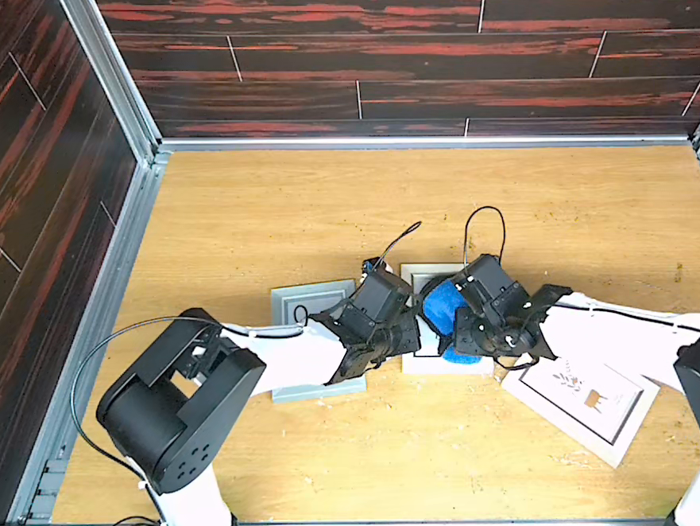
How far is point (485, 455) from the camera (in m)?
0.84
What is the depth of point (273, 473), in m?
0.83
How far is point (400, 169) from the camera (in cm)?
119.2
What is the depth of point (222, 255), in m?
1.07
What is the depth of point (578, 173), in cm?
118.3
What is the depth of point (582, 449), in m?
0.84
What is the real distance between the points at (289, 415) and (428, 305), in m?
0.27
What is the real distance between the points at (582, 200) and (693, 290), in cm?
25.3
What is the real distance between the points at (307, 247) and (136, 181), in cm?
43.5
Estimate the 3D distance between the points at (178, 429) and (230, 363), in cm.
6.3
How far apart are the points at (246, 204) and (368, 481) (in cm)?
55.9
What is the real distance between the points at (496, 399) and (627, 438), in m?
0.19
